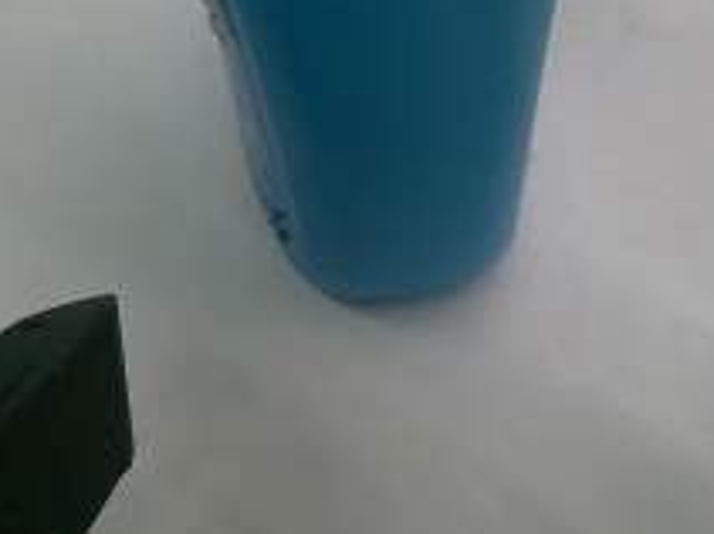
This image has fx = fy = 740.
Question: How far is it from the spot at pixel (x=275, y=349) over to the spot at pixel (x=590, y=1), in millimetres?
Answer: 111

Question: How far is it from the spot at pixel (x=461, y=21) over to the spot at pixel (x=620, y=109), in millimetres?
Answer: 83

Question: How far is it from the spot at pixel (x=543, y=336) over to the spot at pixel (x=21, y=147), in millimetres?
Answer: 116

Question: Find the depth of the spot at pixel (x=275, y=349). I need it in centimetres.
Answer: 13.2

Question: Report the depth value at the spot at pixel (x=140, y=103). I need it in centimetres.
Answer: 16.5

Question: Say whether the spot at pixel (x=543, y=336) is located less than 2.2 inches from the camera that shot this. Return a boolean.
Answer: False

